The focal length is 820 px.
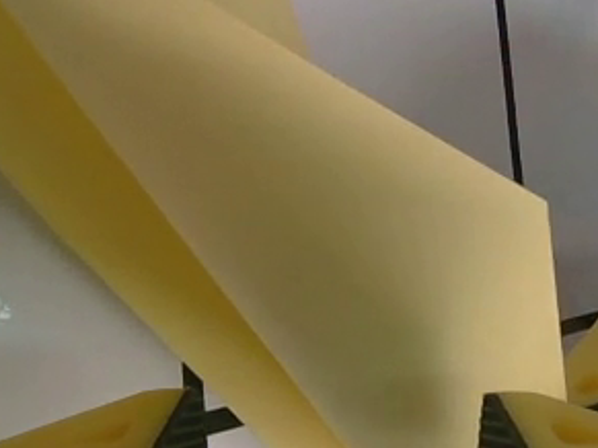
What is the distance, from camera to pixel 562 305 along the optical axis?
21.4 cm

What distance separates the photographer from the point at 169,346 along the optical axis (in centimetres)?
13.8

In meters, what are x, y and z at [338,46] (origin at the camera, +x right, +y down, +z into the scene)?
(0.008, -0.037, 0.166)

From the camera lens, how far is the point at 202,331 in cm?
13.7

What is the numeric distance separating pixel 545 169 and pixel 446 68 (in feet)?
0.147

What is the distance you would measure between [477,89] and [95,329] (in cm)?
11.2

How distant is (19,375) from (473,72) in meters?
0.126

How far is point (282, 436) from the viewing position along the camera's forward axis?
0.147 meters

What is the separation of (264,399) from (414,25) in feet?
0.297

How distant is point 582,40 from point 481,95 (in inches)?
2.16

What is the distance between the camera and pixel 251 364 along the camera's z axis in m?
0.141

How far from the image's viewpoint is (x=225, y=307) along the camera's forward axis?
136mm

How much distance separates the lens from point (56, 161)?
0.124 metres

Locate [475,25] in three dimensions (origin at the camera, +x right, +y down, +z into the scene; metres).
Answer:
(0.044, -0.050, 0.198)

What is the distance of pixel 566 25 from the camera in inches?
8.87

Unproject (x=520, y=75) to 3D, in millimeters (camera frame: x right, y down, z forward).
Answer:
(59, -39, 209)

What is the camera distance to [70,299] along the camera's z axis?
127 millimetres
